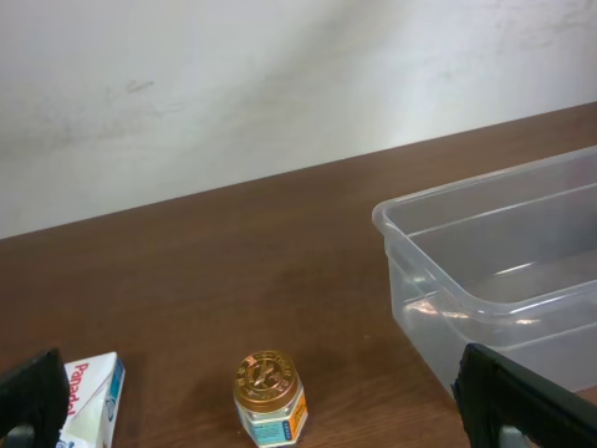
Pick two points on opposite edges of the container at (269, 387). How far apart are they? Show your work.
Physical size ≈ 4.0 cm
Opposite edges: (237, 405), (303, 393)
Size in the image = √((303 − 237)² + (405 − 393)²) = 67 px
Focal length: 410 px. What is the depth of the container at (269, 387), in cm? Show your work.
Depth = focal length × physical size / size in the image = 410 × 4.0 / 67 = 24.5 cm
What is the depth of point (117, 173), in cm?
59.5
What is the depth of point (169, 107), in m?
0.567
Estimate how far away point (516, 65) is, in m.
0.632
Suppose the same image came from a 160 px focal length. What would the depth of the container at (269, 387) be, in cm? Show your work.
Depth = focal length × physical size / size in the image = 160 × 4.0 / 67 = 9.6 cm
